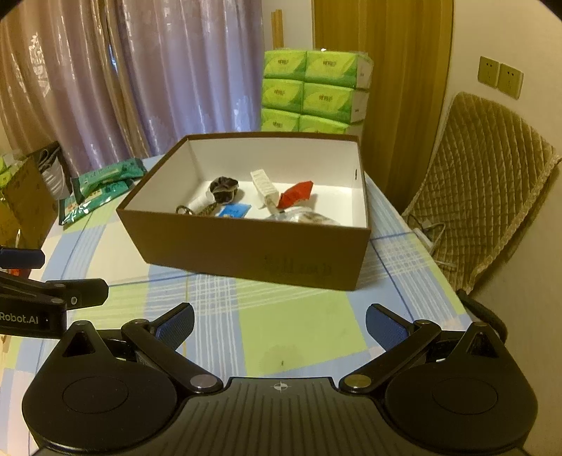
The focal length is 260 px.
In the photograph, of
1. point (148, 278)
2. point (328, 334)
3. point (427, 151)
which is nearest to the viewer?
point (328, 334)

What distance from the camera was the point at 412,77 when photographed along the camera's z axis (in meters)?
0.635

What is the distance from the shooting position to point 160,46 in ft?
3.305

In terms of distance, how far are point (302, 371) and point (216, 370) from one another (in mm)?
100

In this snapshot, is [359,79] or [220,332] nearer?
[220,332]

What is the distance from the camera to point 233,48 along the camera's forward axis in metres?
1.078

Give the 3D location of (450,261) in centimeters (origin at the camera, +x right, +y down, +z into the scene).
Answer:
(56.3, 6.5, 74.2)

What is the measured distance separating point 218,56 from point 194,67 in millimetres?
142

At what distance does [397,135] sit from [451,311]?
68.6cm

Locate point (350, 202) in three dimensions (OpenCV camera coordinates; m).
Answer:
(0.127, -0.074, 0.472)

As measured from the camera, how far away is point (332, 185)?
503 mm

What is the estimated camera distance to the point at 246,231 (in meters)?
0.293

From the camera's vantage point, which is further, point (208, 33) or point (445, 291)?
point (208, 33)

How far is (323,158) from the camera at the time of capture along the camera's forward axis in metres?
0.463

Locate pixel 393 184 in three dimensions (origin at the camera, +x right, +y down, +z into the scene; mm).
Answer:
(431, -224, 931)

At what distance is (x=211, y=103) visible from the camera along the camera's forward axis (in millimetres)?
1295

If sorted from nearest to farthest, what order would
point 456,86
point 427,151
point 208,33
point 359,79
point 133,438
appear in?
point 133,438
point 359,79
point 456,86
point 427,151
point 208,33

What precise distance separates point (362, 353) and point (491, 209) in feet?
2.009

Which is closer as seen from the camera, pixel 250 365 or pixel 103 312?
pixel 250 365

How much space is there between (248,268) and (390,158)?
742mm

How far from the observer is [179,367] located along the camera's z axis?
62mm

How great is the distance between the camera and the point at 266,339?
0.997 feet

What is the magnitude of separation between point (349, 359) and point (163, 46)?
1559mm
